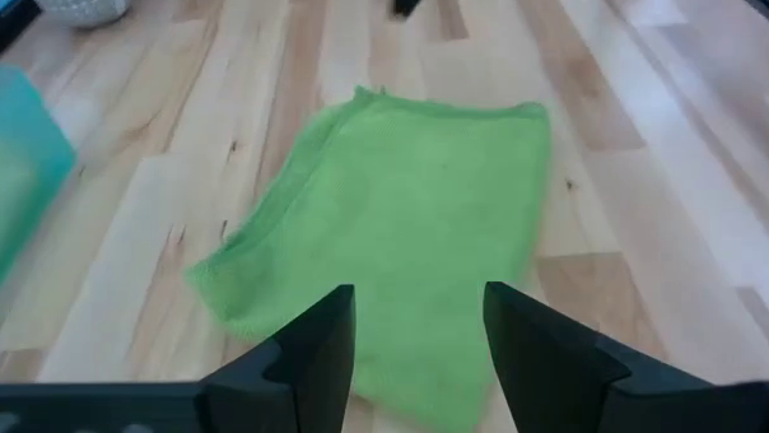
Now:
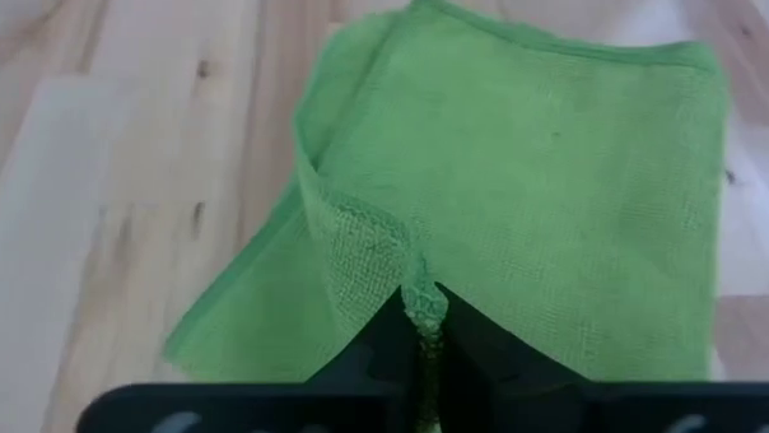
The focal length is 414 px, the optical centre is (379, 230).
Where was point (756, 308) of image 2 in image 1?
[572, 262]
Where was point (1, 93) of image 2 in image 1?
[119, 169]
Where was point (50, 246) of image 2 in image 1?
[139, 248]
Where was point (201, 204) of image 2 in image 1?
[226, 220]
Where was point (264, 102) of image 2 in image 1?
[268, 162]
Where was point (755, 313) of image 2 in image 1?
[571, 265]
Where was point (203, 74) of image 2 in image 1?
[233, 149]
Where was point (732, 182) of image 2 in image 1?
[570, 187]
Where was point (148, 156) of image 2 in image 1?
[198, 197]
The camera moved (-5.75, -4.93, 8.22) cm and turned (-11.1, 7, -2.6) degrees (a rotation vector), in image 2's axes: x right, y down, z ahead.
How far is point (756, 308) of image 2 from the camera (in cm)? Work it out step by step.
Match in image 1: (572, 262)
Lens distortion: small
Without the rotation = (572, 262) rotated by (11.1, -7, 2.6) degrees = (514, 189)
Shift in x = 514 - 756 = -242 px
Pixels from centre = 514 - 379 = 135 px
Depth = (focal length × move right - pixels from centre × move ahead) / shift = (414 × (-5.75) - 135 × 8.22) / (-242) = (-2380.5 - 1109.7) / (-242) = -3490.2 / (-242) = 14.4 cm
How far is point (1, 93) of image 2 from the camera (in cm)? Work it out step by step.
Match in image 1: (119, 169)
Lens distortion: small
Without the rotation = (119, 169) rotated by (11.1, -7, 2.6) degrees = (30, 58)
Shift in y = 58 - 93 = -35 px
Pixels from centre = 58 - 230 = -172 px
Depth = (focal length × move down - pixels from centre × move ahead) / shift = (414 × (-4.93) - (-172) × 8.22) / (-35) = (-2041.02 - (-1413.84)) / (-35) = -627.18 / (-35) = 17.9 cm
